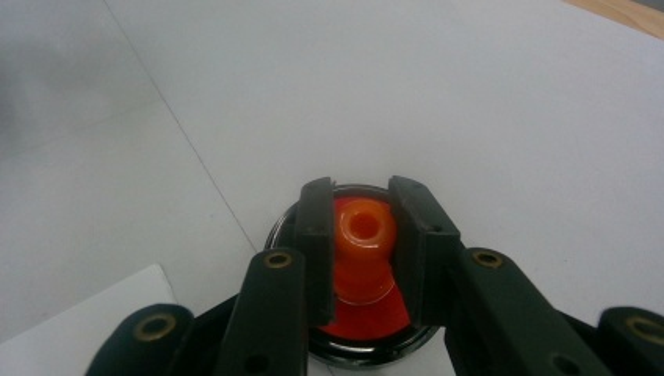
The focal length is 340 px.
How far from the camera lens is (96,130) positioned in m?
0.18

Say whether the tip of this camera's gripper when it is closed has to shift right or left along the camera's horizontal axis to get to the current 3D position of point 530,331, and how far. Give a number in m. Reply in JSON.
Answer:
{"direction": "right", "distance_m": 0.021}

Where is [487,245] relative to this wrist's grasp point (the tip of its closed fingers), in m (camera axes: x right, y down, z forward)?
(0.055, 0.017, 0.027)

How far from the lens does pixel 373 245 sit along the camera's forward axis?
9.0 centimetres

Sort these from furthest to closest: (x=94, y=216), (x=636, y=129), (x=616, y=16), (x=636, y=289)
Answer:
(x=616, y=16), (x=636, y=129), (x=94, y=216), (x=636, y=289)

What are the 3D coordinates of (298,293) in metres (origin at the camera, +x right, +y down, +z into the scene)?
(-0.006, 0.019, 0.060)

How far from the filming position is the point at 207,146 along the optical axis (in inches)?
6.85

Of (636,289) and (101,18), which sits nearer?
(636,289)

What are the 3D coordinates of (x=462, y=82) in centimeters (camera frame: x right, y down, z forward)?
(7.9, -6.4, 20.5)

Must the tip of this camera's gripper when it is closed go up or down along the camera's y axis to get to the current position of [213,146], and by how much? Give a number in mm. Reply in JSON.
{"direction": "up", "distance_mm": 28}

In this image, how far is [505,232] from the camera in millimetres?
143

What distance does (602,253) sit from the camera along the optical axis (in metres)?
0.14

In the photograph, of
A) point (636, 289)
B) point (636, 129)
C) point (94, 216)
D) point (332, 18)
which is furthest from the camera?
point (332, 18)

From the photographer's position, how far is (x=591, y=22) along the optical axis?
0.812 ft

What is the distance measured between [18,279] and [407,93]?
0.660 ft

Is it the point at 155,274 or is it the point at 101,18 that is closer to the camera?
the point at 155,274

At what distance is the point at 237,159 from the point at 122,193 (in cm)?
5.4

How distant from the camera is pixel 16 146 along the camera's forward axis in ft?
0.57

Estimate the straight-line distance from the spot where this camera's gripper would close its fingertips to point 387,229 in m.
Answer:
0.02

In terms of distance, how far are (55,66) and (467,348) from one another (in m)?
0.28

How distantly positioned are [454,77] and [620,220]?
0.11m

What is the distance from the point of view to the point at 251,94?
7.83 inches

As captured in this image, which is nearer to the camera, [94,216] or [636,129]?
[94,216]

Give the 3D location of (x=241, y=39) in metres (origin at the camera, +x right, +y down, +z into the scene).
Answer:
(-0.062, -0.102, 0.235)

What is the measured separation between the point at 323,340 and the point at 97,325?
82 millimetres

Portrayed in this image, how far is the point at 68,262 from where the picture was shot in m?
0.14

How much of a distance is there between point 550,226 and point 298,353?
0.453 feet
